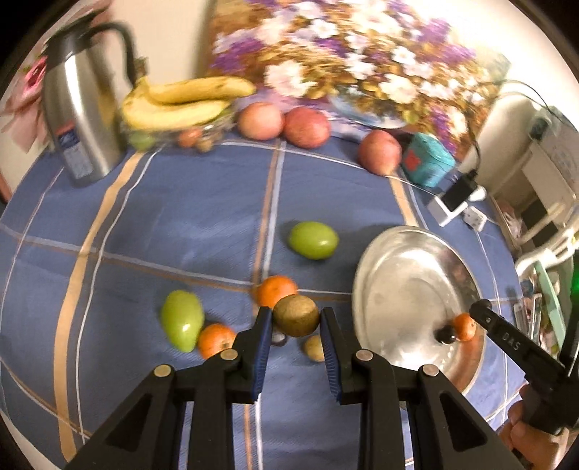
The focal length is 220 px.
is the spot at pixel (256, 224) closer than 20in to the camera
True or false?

true

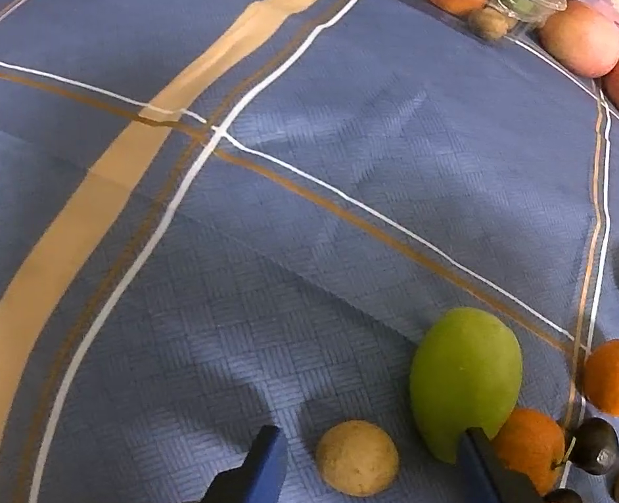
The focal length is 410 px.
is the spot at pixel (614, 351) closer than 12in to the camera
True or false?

true

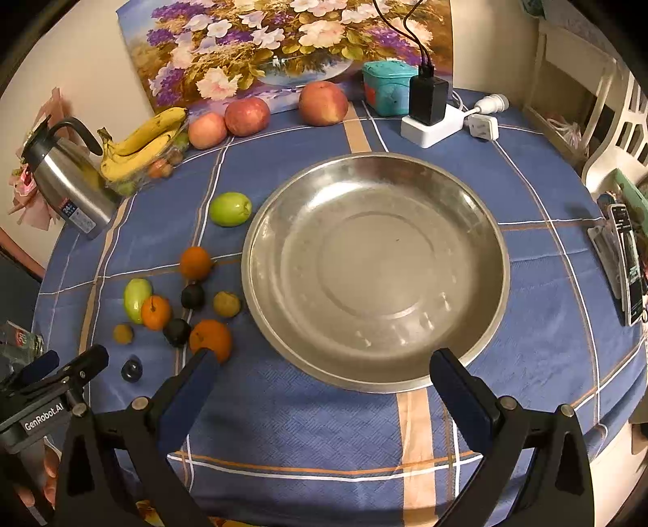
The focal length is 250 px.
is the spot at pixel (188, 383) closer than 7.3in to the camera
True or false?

true

